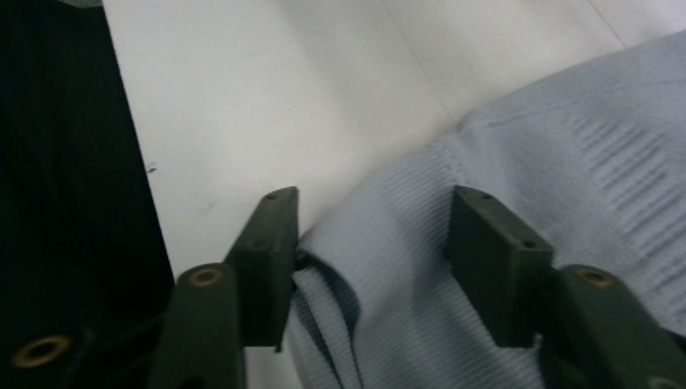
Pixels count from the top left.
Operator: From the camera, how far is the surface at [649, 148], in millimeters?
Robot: It's about 96 mm away.
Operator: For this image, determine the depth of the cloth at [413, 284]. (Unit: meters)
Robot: Around 0.09 m.
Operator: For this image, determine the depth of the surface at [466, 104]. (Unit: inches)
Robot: The camera is 5 in from the surface at [466, 104].
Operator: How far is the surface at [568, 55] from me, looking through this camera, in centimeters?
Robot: About 15 cm from the camera.
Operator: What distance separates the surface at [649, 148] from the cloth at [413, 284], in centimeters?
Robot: 8 cm or so.
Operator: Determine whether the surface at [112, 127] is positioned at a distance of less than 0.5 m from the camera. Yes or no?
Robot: yes
